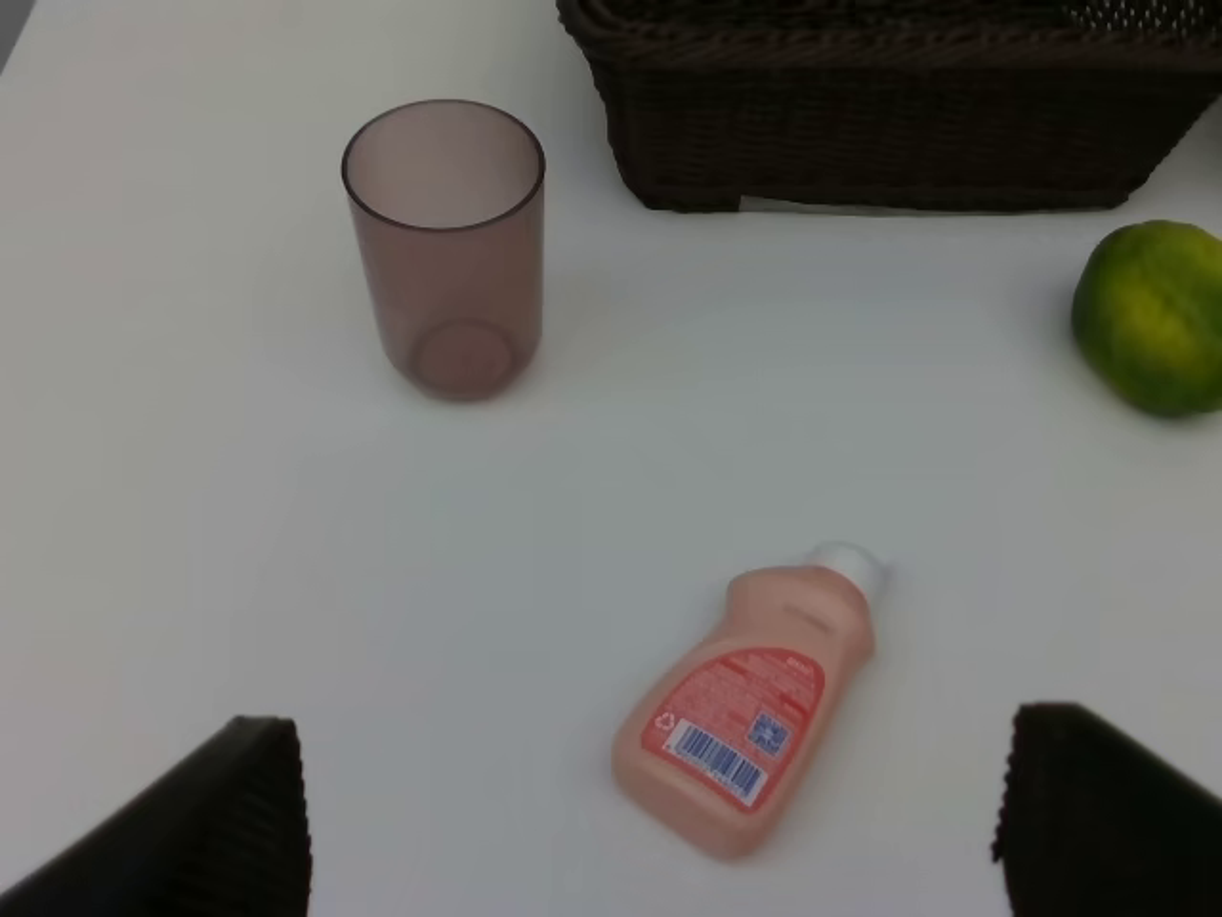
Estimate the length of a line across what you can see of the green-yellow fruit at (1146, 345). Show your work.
True size ≈ 7.5 cm
Edges: (1146, 224), (1146, 411)
Apparent size = 411 − 224 = 187 px
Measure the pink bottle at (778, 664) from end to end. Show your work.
True size ≈ 11.6 cm
Edges: (664, 823), (862, 548)
Apparent size = √((862 − 664)² + (823 − 548)²) = 339 px
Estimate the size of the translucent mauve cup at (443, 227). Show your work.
True size ≈ 11.1 cm
Edges: (443, 102), (443, 398)
Apparent size = 398 − 102 = 296 px
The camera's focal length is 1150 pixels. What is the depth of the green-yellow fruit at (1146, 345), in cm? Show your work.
Distance from the camera = focal length × true size ÷ apparent size = 1150 × 7.5 ÷ 187 = 46.1 cm
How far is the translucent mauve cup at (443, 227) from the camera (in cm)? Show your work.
Distance from the camera = focal length × true size ÷ apparent size = 1150 × 11.1 ÷ 296 = 43.1 cm
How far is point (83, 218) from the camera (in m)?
0.51
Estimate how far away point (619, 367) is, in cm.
47.9
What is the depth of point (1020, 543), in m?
0.44
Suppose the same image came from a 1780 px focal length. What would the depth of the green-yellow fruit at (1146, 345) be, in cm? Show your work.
Distance from the camera = focal length × true size ÷ apparent size = 1780 × 7.5 ÷ 187 = 71.4 cm
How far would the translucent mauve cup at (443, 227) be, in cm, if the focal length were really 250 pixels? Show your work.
Distance from the camera = focal length × true size ÷ apparent size = 250 × 11.1 ÷ 296 = 9.4 cm
